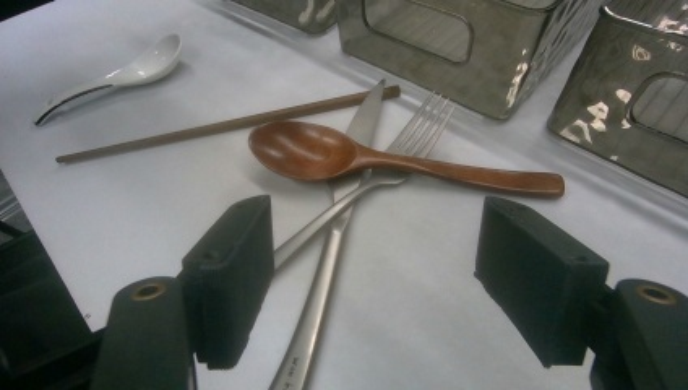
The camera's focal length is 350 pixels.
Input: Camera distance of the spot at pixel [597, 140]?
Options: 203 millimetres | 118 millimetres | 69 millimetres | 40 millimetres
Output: 203 millimetres
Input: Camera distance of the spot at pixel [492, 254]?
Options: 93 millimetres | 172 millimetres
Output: 93 millimetres
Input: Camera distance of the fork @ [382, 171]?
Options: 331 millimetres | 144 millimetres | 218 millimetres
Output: 218 millimetres
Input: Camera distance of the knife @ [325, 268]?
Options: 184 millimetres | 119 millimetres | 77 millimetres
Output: 184 millimetres
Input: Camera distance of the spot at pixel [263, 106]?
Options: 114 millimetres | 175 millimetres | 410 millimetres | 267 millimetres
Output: 267 millimetres
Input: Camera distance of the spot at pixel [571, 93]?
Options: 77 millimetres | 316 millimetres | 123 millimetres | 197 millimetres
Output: 197 millimetres
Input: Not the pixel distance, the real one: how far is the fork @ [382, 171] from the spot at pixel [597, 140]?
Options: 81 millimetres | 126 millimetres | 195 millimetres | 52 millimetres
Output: 126 millimetres
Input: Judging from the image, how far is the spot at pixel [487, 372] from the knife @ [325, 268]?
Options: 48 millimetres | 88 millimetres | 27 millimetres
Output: 88 millimetres
